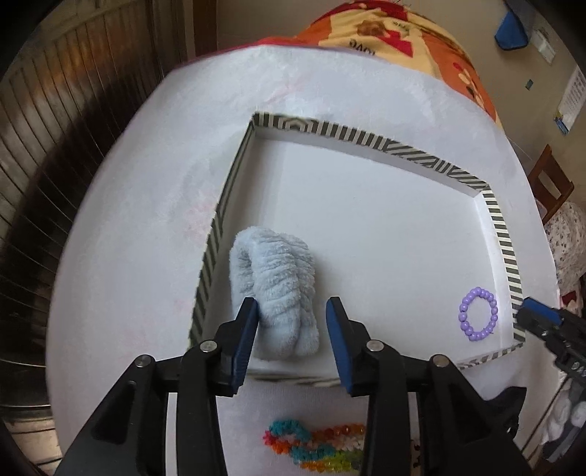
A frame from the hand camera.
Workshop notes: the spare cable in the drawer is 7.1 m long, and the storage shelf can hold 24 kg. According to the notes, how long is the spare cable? The spare cable is 7.1 m long.
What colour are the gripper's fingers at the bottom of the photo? The gripper's fingers are black.
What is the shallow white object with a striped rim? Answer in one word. Tray
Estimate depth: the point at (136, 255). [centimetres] 16
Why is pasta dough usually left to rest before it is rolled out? To relax the gluten.
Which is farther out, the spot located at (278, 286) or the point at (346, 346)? spot located at (278, 286)
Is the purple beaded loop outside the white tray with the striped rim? No, it's inside.
